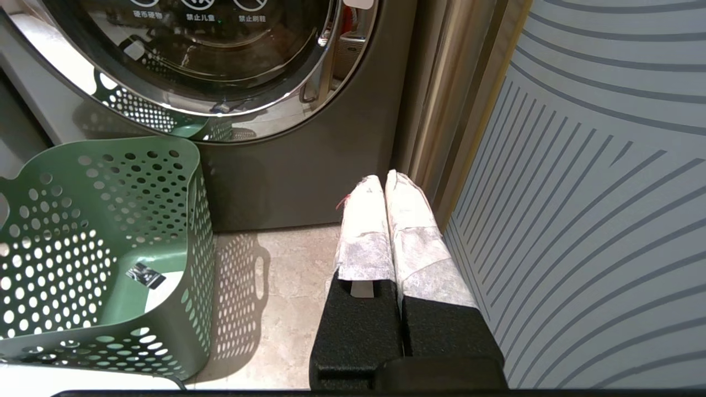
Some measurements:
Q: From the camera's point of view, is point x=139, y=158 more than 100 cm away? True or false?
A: false
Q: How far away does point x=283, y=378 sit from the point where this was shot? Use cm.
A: I'd say 66.6 cm.
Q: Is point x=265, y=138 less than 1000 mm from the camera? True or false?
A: true
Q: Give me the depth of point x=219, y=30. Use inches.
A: Around 21.5 in.
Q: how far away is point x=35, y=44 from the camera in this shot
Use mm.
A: 524 mm or so.
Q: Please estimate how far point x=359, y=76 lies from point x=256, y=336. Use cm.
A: Roughly 54.5 cm.
